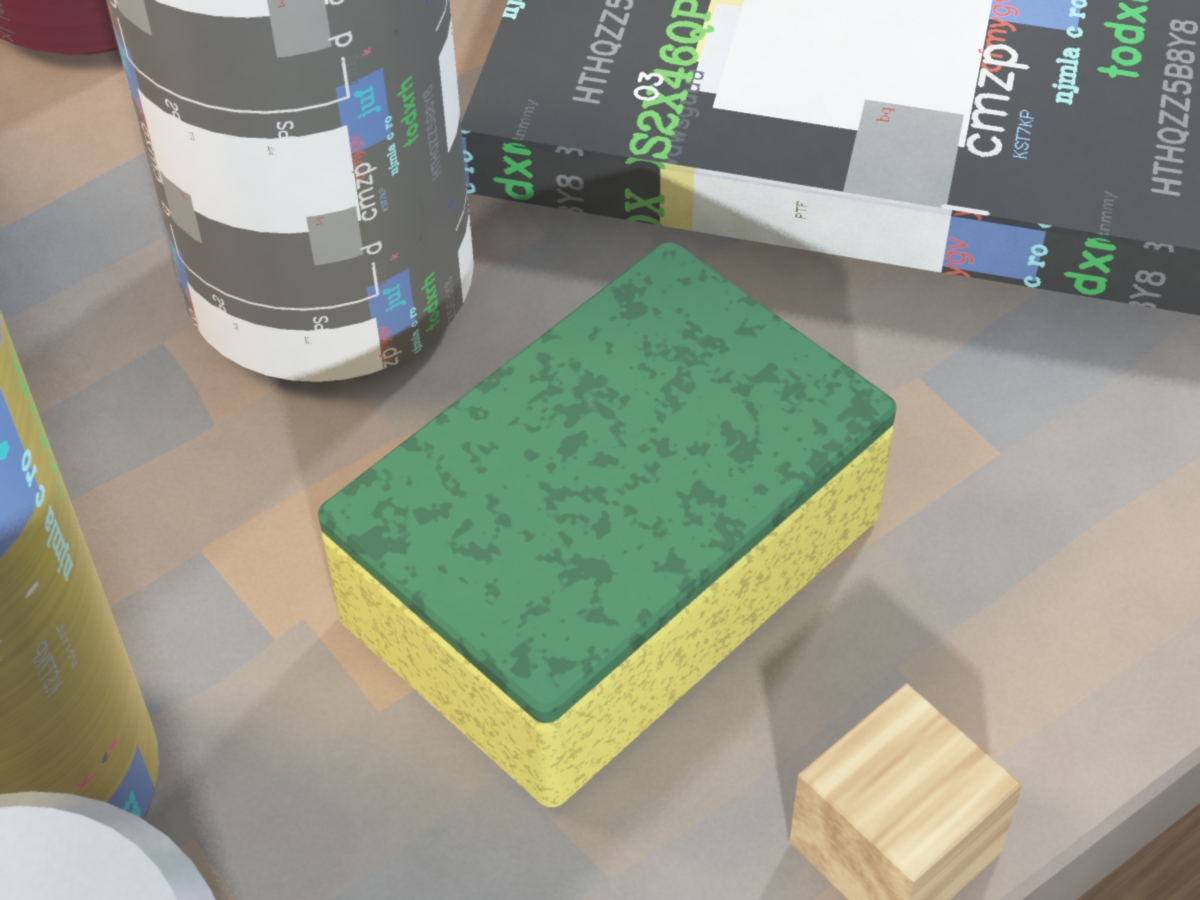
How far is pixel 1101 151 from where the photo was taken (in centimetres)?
47.2

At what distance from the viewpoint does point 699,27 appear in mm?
498

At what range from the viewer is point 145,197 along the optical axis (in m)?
0.495

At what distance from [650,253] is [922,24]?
4.38 inches

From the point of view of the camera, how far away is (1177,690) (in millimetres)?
413

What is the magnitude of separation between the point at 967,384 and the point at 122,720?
7.63 inches

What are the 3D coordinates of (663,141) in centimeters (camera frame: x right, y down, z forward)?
(1.4, -6.9, 47.6)

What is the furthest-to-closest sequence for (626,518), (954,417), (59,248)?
(59,248) > (954,417) > (626,518)

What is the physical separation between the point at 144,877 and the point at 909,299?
270 mm

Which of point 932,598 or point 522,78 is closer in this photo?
point 932,598

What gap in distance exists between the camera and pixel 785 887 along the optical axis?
389mm

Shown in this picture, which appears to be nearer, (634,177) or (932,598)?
(932,598)

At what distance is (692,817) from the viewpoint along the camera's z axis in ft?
1.305

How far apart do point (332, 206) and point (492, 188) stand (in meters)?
0.084

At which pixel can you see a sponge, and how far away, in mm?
(607, 517), 392 mm

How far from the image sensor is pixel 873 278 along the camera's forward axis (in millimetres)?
477

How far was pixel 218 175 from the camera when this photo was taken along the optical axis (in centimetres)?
40.6

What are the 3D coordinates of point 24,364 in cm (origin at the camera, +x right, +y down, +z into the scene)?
(-12.6, -1.9, 46.5)
